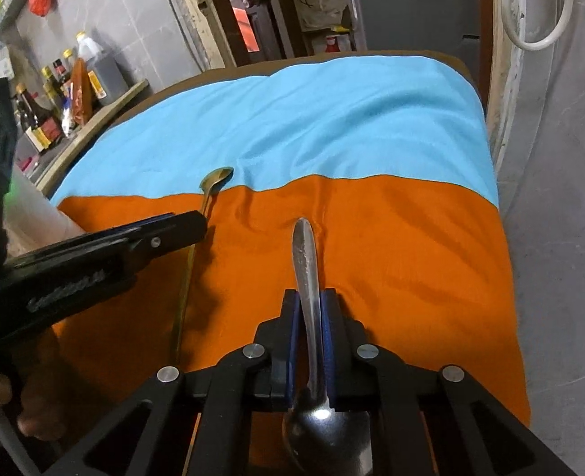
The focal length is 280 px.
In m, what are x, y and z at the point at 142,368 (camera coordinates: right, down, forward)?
(-0.082, 0.071, 0.122)

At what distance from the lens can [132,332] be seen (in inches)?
5.41

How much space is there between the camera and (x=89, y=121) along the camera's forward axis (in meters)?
0.558

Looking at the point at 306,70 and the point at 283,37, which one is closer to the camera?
the point at 306,70

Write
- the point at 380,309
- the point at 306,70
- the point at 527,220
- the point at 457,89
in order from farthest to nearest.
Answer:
the point at 527,220 → the point at 306,70 → the point at 457,89 → the point at 380,309

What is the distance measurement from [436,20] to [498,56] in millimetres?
353

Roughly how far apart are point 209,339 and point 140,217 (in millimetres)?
128

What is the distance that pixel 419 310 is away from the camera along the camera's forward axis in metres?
0.107

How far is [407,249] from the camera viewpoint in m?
0.125

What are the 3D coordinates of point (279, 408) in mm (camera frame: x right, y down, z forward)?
(-4, 48, 68)

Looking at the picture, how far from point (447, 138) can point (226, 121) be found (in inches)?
7.17

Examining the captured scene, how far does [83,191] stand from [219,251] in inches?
9.01

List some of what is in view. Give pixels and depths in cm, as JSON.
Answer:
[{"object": "silver steel spoon", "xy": [309, 286], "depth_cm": 12.3}]

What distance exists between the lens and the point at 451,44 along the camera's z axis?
26.04 inches

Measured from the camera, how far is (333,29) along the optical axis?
133.7 cm

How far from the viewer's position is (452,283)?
109 millimetres

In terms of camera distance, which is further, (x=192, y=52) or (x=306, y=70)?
(x=192, y=52)

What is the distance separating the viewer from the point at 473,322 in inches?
3.83
